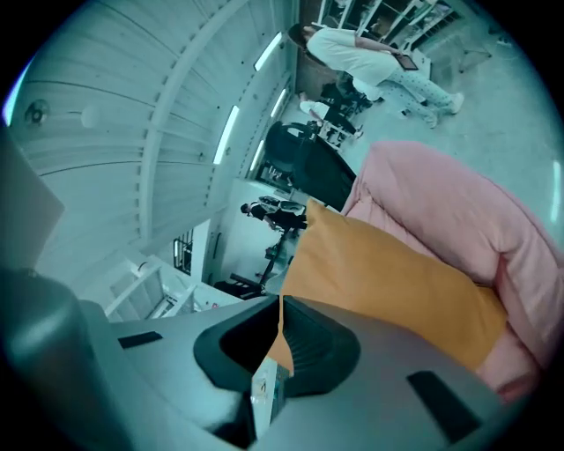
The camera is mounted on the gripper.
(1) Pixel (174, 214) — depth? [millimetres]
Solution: 2275 millimetres
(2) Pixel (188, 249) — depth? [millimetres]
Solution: 3981 millimetres
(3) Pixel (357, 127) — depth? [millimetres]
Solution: 2583 millimetres
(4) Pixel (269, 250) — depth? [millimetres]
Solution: 4743 millimetres
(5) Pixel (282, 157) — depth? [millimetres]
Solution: 465 millimetres
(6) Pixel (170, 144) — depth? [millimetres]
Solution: 1463 millimetres
